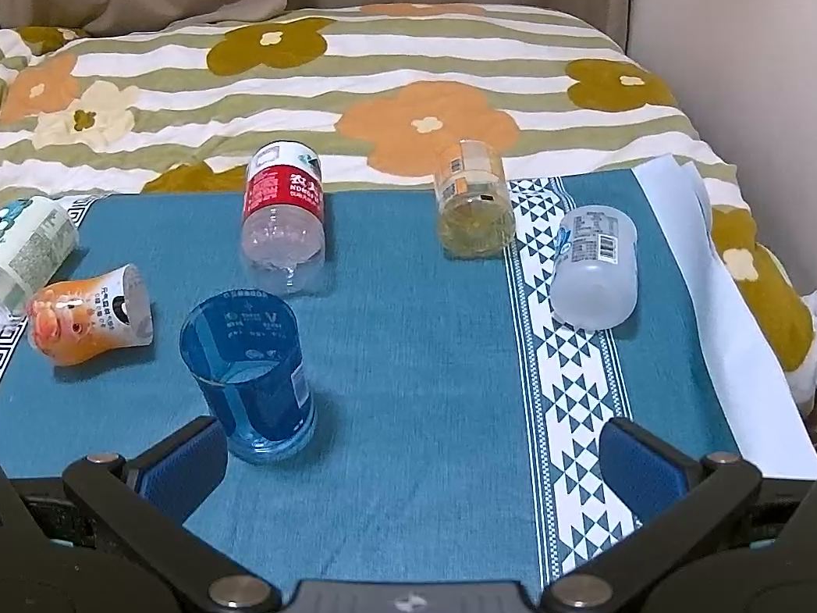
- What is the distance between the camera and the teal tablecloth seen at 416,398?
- 36.2 cm
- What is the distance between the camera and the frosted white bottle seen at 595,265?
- 36.0 cm
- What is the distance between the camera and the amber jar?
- 41.0 cm
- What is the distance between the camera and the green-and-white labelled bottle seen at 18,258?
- 38.3 cm
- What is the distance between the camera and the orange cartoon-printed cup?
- 34.8 cm
